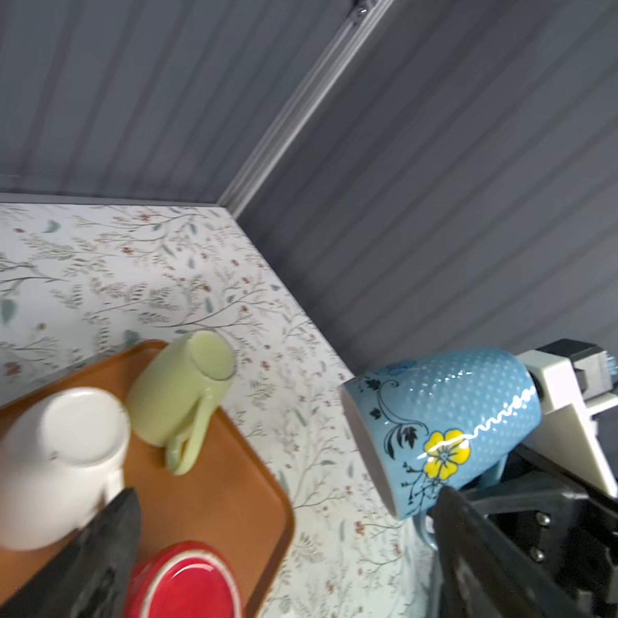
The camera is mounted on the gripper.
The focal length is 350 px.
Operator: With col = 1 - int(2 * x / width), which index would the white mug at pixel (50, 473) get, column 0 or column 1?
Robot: column 1
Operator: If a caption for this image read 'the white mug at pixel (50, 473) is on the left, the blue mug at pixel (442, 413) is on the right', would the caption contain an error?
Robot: no
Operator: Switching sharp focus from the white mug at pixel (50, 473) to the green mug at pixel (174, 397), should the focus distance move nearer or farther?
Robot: farther
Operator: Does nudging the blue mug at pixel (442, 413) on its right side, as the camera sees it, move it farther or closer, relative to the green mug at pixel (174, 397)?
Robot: closer
